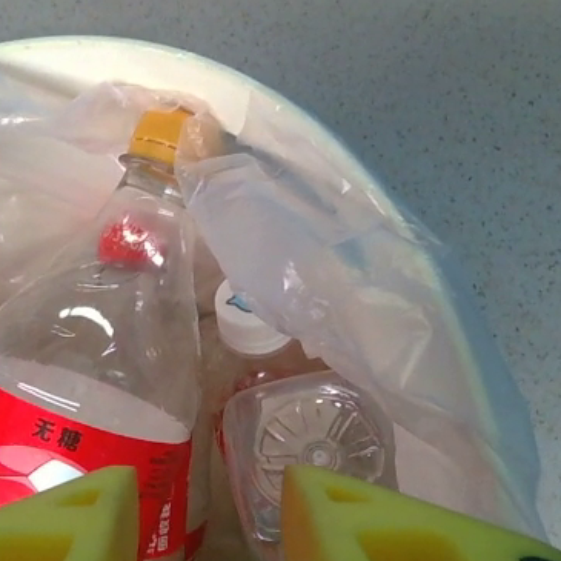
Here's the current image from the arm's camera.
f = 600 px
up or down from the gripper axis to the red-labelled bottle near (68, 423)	down
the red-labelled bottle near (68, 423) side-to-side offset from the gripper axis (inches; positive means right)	-1.4
